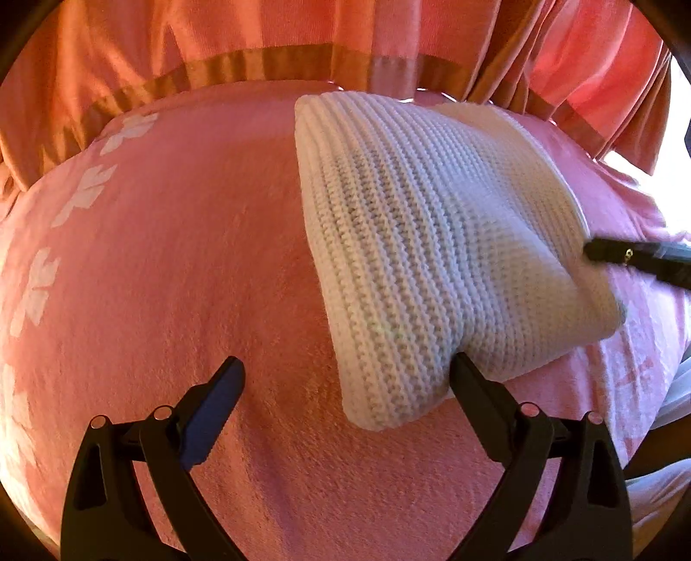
Question: depth of the spot at (163,172)
Answer: about 22.1 cm

Question: The spot at (354,312) — depth?
Answer: about 10.2 cm

Question: The spot at (453,426) or the spot at (432,365): which one is nearer the camera?
Answer: the spot at (432,365)

Question: Determine whether the spot at (366,250) or the spot at (154,418) is closer to the camera.
Answer: the spot at (154,418)

Question: How far off is the spot at (251,256) from whoever took this picture?
Answer: about 18.2 cm

